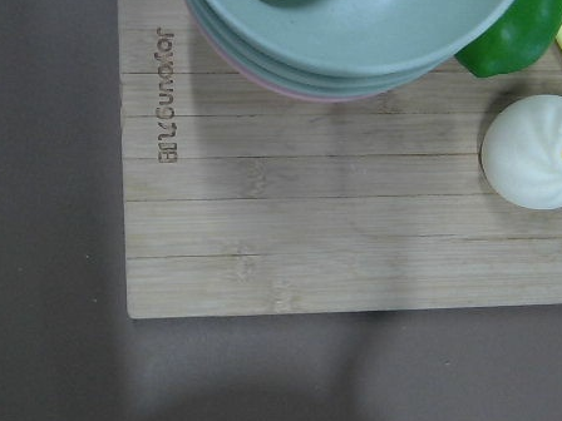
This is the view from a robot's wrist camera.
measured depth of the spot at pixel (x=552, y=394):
35.4 cm
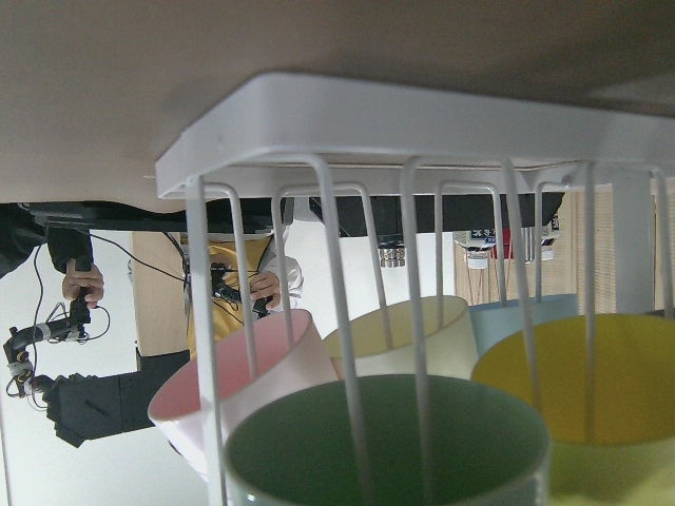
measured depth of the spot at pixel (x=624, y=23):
7.6 cm
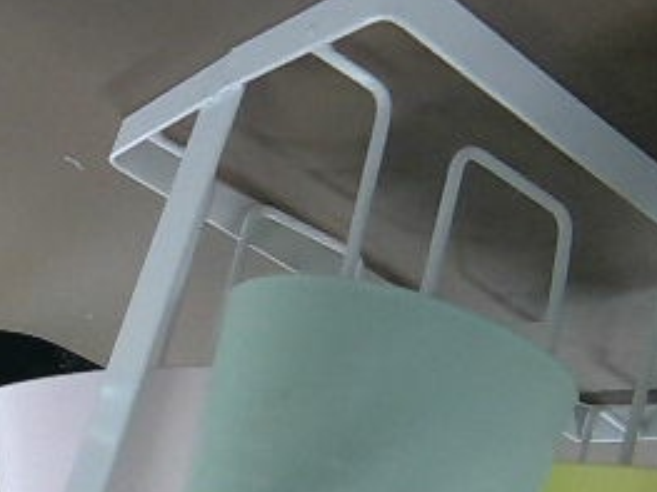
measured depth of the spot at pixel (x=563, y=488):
26.0 cm
